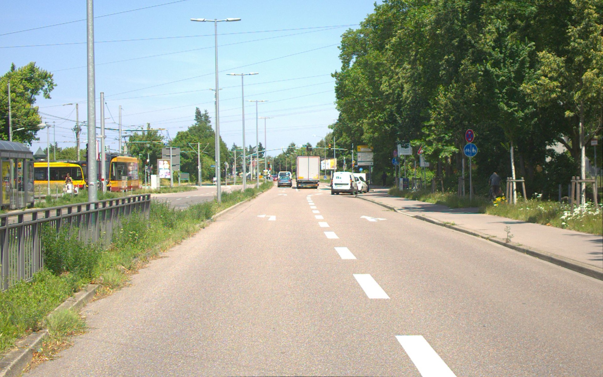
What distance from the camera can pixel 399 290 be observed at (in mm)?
14045

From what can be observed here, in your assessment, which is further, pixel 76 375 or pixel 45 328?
pixel 45 328

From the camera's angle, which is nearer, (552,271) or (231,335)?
(231,335)

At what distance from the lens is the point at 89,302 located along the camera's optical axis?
11.9m

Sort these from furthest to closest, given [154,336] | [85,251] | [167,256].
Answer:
1. [167,256]
2. [85,251]
3. [154,336]

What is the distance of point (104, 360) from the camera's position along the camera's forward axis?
8.84 metres

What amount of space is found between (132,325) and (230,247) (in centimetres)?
1086

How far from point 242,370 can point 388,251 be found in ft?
42.2

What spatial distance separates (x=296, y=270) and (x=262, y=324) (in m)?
5.84

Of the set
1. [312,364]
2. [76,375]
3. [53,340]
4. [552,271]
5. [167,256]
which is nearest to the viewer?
[76,375]

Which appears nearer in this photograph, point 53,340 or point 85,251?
point 53,340

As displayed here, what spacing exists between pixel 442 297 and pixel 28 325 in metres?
5.65

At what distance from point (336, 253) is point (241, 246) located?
2.72 metres

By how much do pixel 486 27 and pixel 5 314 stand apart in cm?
4477

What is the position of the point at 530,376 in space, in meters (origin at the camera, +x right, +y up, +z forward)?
(1.76, -1.45, 8.20)

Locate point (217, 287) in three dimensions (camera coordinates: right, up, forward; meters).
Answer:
(-1.08, -1.35, 14.19)

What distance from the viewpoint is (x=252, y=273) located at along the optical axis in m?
16.1

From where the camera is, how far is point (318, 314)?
38.3ft

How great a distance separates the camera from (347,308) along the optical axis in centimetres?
1220

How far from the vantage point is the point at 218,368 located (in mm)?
8416

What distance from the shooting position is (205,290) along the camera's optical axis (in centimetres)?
1379

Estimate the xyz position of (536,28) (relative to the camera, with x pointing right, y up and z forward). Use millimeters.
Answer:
(10103, 6609, 45898)

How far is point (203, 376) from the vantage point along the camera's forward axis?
26.6 feet
